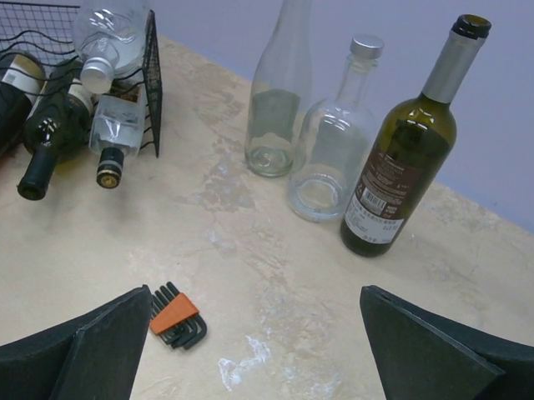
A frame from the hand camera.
Assuming the gripper stays put, which way should the black cap at <472, 27> be moved to align with it? Answer left or right.
left
If the black cap at <472, 27> marks the destination, how far should the wine bottle at <415, 137> travel left/right, up/down and forward/back as the camera sees it? Roughly is fine.
right 2 cm; up 8 cm; back 6 cm
